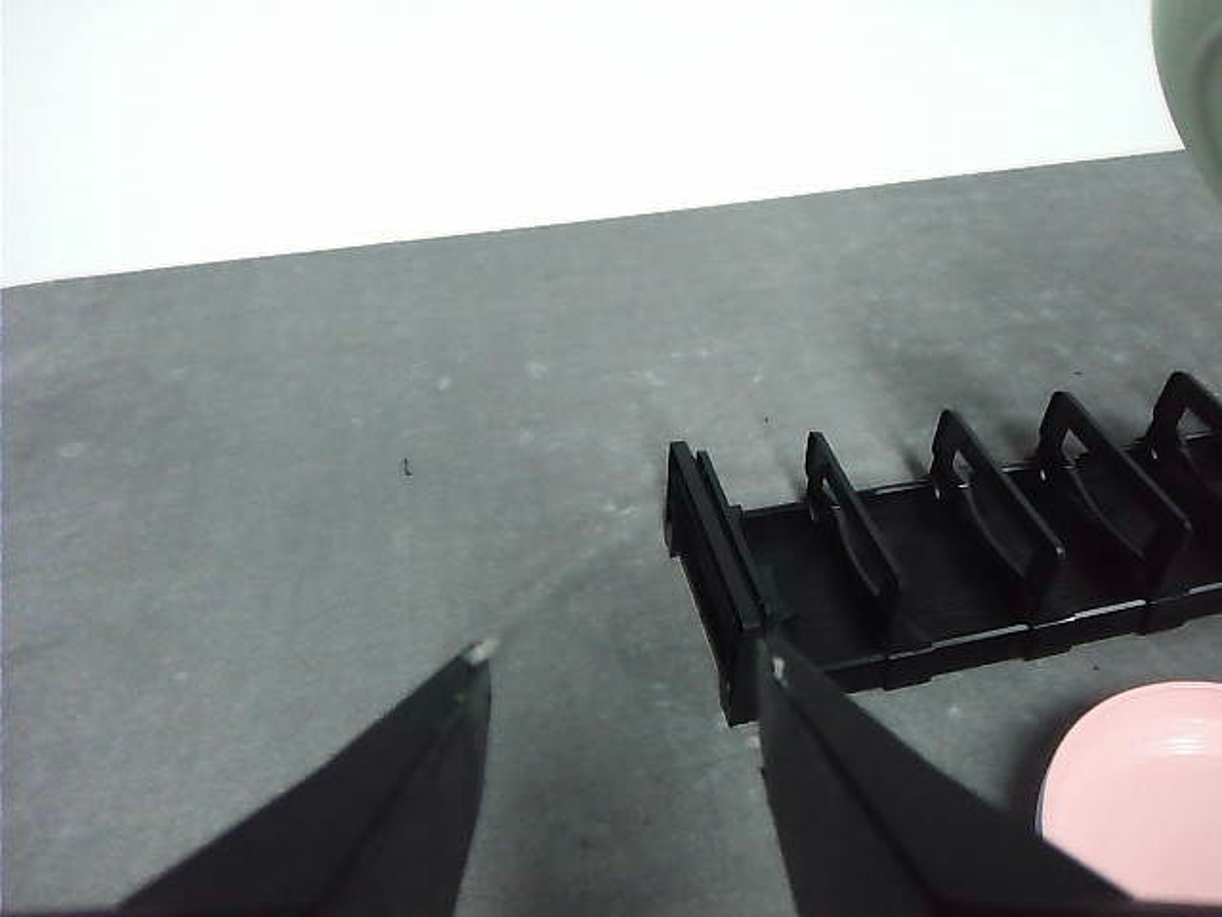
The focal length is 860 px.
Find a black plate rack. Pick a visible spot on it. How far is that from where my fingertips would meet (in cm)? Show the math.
Where the fingertips would meet: pixel (632, 668), depth ≈ 12.3 cm
Black plate rack: pixel (969, 564), depth ≈ 46.9 cm
Forward = object depth - fingertip depth = 46.9 - 12.3 = 34.6 cm
Right of the fingertips ≈ 18.4 cm
Down from the fingertips ≈ 2.7 cm
Straight-line distance = √(forward² + right² + down²) = √(34.6² + 18.4² + 2.7²) = 39.3 cm
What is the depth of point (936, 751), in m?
0.408
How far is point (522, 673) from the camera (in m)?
0.439
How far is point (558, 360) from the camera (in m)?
0.629
